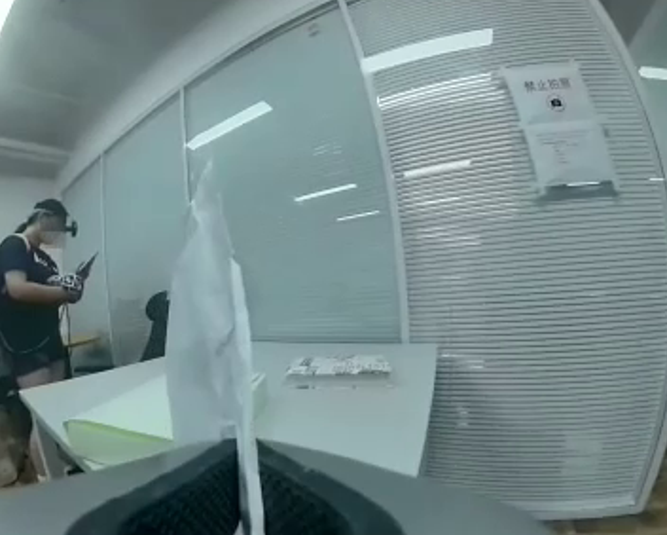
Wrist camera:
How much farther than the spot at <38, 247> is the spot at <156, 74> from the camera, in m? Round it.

The spot at <156, 74> is 0.68 meters farther back.

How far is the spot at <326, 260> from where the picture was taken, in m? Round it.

Depth: 1.24 meters.

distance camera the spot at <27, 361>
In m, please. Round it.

Roughly 0.77 meters.

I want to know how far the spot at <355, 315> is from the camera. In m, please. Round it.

Approximately 1.19 meters.

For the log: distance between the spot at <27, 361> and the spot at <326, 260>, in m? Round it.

1.48 meters or so.

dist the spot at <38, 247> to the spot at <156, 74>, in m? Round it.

Best guess: 1.53 meters.

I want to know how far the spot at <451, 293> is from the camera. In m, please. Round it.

The spot at <451, 293> sits about 1.08 meters away.

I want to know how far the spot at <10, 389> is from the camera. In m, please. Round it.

Maybe 0.76 meters.

